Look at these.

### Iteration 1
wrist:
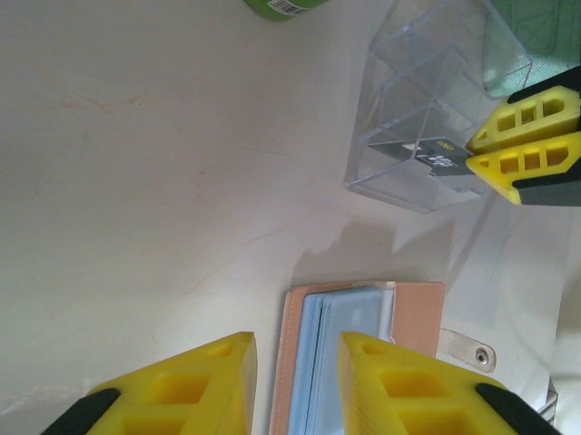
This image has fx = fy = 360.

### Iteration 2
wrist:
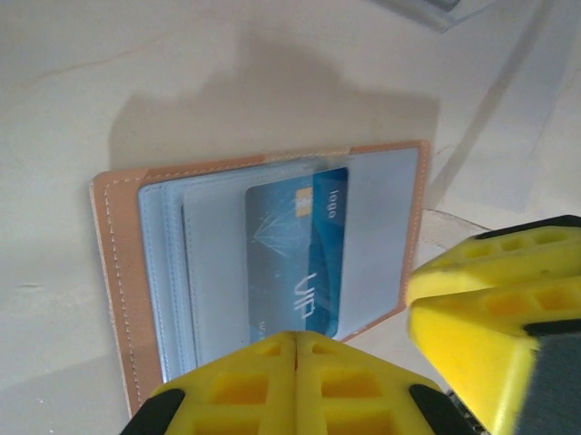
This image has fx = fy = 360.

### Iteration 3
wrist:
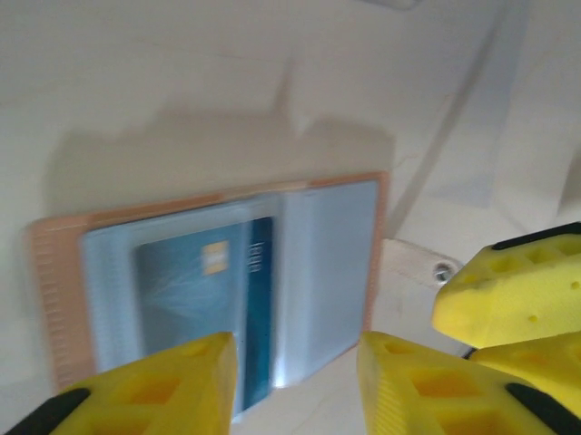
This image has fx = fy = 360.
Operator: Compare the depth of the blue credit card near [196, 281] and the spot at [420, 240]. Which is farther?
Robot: The spot at [420, 240].
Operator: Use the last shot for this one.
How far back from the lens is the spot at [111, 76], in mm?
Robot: 97 mm.
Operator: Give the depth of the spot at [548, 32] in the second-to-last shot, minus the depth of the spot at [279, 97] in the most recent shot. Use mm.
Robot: 111 mm.
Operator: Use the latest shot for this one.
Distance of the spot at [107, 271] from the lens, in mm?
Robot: 103 mm.
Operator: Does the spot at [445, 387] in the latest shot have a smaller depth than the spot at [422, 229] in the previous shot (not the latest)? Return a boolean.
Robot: True
